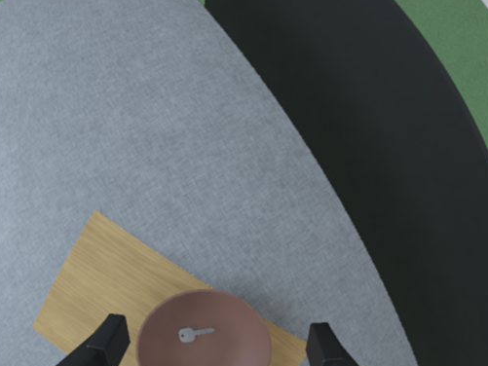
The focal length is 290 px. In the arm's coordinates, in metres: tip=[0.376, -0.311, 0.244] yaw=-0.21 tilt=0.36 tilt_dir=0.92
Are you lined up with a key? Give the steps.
Key: pixel (192, 333)
Spot straight below the gripper: (200, 275)
Gap right in the image ≈ -0.011 m
Gap up in the image ≈ -0.080 m
Image right, in the arm's axes = (cos(yaw), sin(yaw)) = (cos(-0.21), sin(-0.21)) = (0.978, -0.208)
Image up, in the arm's axes = (-sin(yaw), cos(yaw)) = (0.208, 0.978)
Move = gap right × image right + gap up × image up = -0.011 × (0.978, -0.208) + (-0.080) × (0.208, 0.978) = (-0.027, -0.076) m
Goal = tip + move = (0.376, -0.311) + (-0.027, -0.076) = (0.349, -0.387) m
Distance to move = √((-0.027)² + (-0.076)²) = 0.081 m
Lined up (within 0.02 m)? 0.081 ≥ 0.02, so no
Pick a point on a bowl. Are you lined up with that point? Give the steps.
Bowl: pixel (206, 358)
Spot straight below the gripper: (200, 275)
Gap right in the image ≈ 0.009 m
Gap up in the image ≈ -0.121 m
Image right, in the arm's axes = (cos(yaw), sin(yaw)) = (cos(-0.21), sin(-0.21)) = (0.978, -0.208)
Image up, in the arm's axes = (-sin(yaw), cos(yaw)) = (0.208, 0.978)
Move = gap right × image right + gap up × image up = 0.009 × (0.978, -0.208) + (-0.121) × (0.208, 0.978) = (-0.016, -0.120) m
Goal = tip + move = (0.376, -0.311) + (-0.016, -0.120) = (0.360, -0.431) m
Distance to move = √((-0.016)² + (-0.120)²) = 0.121 m
Lined up (within 0.02 m)? 0.121 ≥ 0.02, so no
